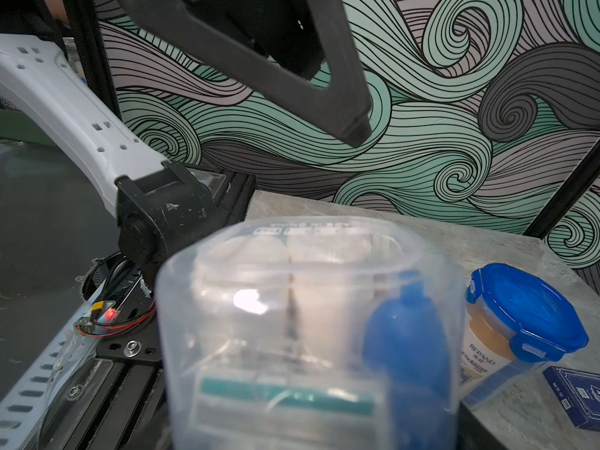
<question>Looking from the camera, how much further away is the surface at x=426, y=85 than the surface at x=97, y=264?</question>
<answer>approximately 5.5 inches</answer>
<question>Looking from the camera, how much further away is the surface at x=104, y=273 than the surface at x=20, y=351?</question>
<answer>approximately 3.0 inches</answer>
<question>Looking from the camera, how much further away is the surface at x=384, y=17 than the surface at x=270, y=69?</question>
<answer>approximately 13.4 inches</answer>
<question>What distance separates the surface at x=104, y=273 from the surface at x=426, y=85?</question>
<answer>approximately 24.1 inches</answer>
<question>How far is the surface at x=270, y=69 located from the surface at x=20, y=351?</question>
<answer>approximately 14.3 inches</answer>
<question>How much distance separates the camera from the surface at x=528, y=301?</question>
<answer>approximately 9.3 inches</answer>
